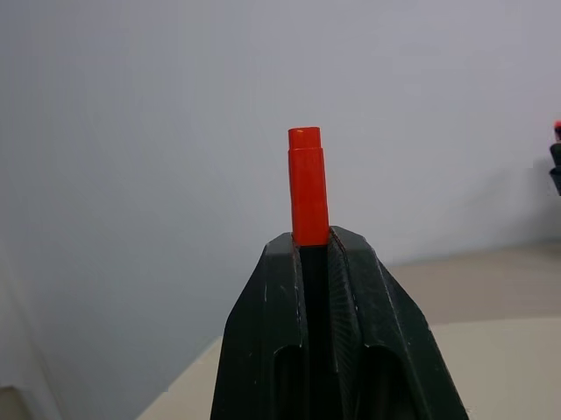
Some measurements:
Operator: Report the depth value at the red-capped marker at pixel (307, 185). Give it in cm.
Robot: Looks like 9.6 cm.
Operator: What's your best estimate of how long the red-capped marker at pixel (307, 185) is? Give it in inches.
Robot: I'd say 1.3 in.
